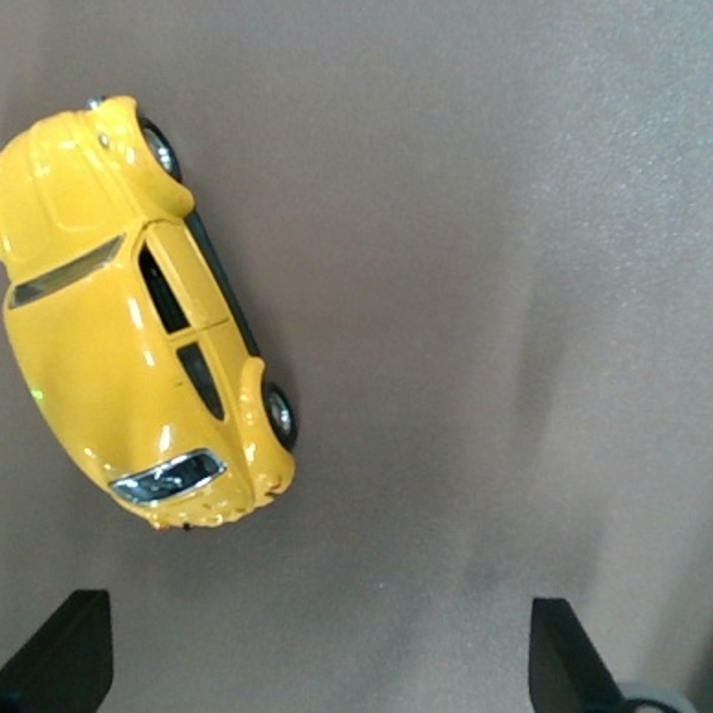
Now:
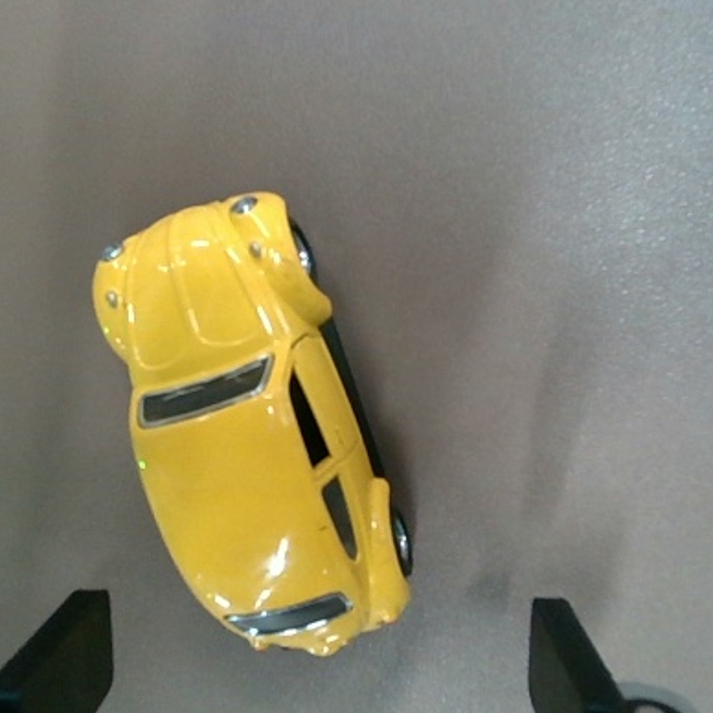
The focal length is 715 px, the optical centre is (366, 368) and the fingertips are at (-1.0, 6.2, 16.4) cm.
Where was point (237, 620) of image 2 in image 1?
[123, 486]
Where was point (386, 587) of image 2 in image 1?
[265, 456]
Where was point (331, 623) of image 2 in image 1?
[212, 485]
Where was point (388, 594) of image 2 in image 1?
[268, 463]
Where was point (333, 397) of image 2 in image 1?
[195, 276]
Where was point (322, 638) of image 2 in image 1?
[210, 504]
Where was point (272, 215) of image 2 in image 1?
[120, 112]
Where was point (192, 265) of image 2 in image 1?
[48, 161]
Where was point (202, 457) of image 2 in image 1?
[64, 328]
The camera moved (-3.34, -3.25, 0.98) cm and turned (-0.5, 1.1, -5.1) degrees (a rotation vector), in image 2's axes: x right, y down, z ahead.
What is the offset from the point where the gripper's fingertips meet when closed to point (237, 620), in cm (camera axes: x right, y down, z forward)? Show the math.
Same point in image 1: (123, 486)
Lens distortion: small
Corrected for the turn = (123, 486) rotated by (0.5, -1.1, 5.1) degrees = (99, 458)
Shift in y = 458 - 620 = -162 px
Pixels from centre = 458 - 368 = 90 px
Depth = (focal length * move down - pixels from centre * move ahead) / shift = (715 * (-3.25) - 90 * 0.98) / (-162) = (-2323.75 - 88.2) / (-162) = -2411.95 / (-162) = 14.9 cm
Right of the camera = (x - centre x) * depth / focal length = (237 - 366) * 14.9 / 715 = -2.7 cm
Down from the camera = (y - centre y) * depth / focal length = (620 - 368) * 14.9 / 715 = 5.3 cm
Offset = (right, down, depth) - fingertips = (-2.7, 5.3, 14.9) - (-1.0, 6.2, 16.4) = (-1.7, -0.9, -1.5) cm
Would the fingertips close on that exact spot? maybe
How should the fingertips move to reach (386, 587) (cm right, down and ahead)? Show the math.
Same point in image 1: (265, 456)
Lens distortion: small
Corrected for the turn = (265, 456) rotated by (0.5, -1.1, 5.1) degrees = (244, 440)
Shift in y = 440 - 587 = -147 px
Pixels from centre = 440 - 368 = 72 px
Depth = (focal length * move down - pixels from centre * move ahead) / shift = (715 * (-3.25) - 72 * 0.98) / (-147) = (-2323.75 - 70.56) / (-147) = -2394.31 / (-147) = 16.3 cm
Right of the camera = (x - centre x) * depth / focal length = (386 - 366) * 16.3 / 715 = 0.5 cm
Down from the camera = (y - centre y) * depth / focal length = (587 - 368) * 16.3 / 715 = 5.0 cm
Offset = (right, down, depth) - fingertips = (0.5, 5.0, 16.3) - (-1.0, 6.2, 16.4) = (1.5, -1.2, -0.1) cm
Would the fingertips close on that exact spot? maybe
